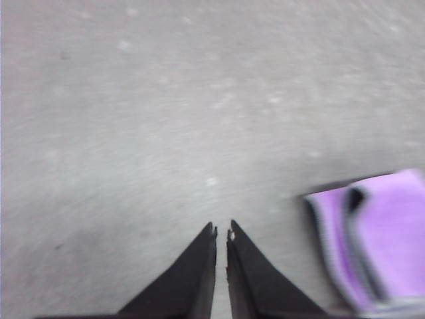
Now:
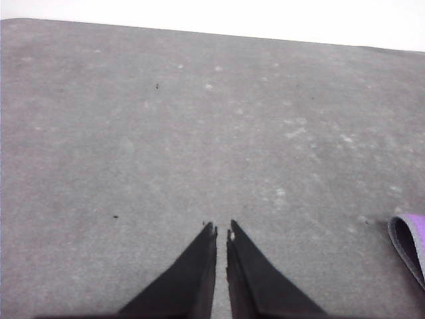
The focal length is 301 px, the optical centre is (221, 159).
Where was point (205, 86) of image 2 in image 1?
[120, 49]
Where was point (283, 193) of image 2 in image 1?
[213, 184]
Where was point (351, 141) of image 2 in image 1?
[277, 101]
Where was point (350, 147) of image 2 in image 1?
[276, 111]
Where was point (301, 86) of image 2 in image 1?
[226, 28]
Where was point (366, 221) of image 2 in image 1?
[286, 198]
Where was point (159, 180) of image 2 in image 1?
[92, 197]
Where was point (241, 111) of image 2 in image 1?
[165, 82]
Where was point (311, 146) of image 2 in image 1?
[239, 117]
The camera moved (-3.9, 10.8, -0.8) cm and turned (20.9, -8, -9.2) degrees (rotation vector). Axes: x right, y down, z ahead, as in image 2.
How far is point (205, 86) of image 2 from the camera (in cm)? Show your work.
In image 1: (120, 49)
Lens distortion: small
Corrected for the turn = (120, 49) rotated by (-20.9, 8, 9.2) degrees = (179, 155)
Shift in y = 155 - 86 = 69 px
Pixels from centre = 155 - 159 = -4 px
Depth = (focal length * move down - pixels from centre * move ahead) / shift = (301 * 10.8 - (-4) * (-0.8)) / 69 = (3250.8 - 3.2) / 69 = 3247.6 / 69 = 47.1 cm
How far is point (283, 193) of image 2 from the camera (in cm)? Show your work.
In image 1: (213, 184)
Lens distortion: small
Corrected for the turn = (213, 184) rotated by (-20.9, 8, 9.2) degrees = (243, 305)
Shift in y = 305 - 193 = 112 px
Pixels from centre = 305 - 159 = 146 px
Depth = (focal length * move down - pixels from centre * move ahead) / shift = (301 * 10.8 - 146 * (-0.8)) / 112 = (3250.8 - (-116.8)) / 112 = 3367.6 / 112 = 30.1 cm
